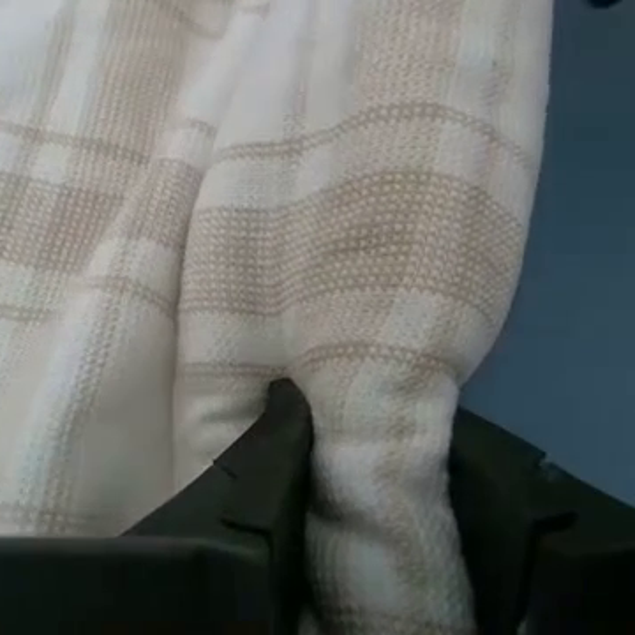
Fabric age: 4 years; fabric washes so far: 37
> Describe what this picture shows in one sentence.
A white and beige plaid cloth is bunched between the black jaws of a gripper, with a plain blue surface behind it.
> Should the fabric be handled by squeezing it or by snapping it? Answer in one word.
Squeezing
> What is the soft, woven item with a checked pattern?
A plaid cloth
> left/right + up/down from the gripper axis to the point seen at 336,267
Roughly 0.005 meters to the left and 0.033 meters up.
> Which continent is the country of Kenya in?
Kenya is in Africa.
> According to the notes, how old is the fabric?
The fabric is 4 years old.
